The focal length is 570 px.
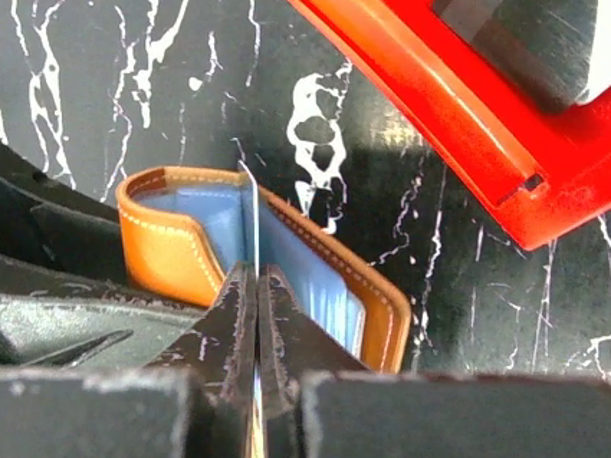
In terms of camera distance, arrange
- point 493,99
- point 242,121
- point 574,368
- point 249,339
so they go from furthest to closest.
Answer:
point 242,121, point 574,368, point 493,99, point 249,339

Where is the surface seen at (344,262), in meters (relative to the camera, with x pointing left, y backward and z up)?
(-0.011, -0.162, -0.009)

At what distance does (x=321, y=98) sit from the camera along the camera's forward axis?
0.710ft

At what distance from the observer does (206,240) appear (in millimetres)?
151

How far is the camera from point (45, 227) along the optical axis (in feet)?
0.624

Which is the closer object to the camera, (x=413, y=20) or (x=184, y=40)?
(x=413, y=20)

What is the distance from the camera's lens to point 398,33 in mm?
153

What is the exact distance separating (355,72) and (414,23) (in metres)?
0.051

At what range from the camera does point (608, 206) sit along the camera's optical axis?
0.394 feet

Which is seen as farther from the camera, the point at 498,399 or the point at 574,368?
the point at 574,368

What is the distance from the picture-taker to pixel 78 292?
155 millimetres

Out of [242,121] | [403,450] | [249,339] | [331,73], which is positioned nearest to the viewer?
[403,450]

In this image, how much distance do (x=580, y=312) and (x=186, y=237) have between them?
128 mm

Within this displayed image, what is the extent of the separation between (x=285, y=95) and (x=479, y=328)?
0.373ft

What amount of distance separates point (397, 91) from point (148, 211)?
0.080 m

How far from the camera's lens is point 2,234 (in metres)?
0.192

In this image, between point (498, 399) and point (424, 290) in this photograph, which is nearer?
point (498, 399)

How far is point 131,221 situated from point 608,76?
0.450ft

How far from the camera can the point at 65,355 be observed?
0.528 feet

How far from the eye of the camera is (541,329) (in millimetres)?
194

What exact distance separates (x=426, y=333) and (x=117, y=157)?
16.8 cm

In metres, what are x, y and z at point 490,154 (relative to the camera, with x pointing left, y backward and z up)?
(-0.049, -0.151, 0.020)

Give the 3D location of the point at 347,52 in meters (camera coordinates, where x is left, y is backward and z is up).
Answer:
(-0.013, -0.174, 0.055)
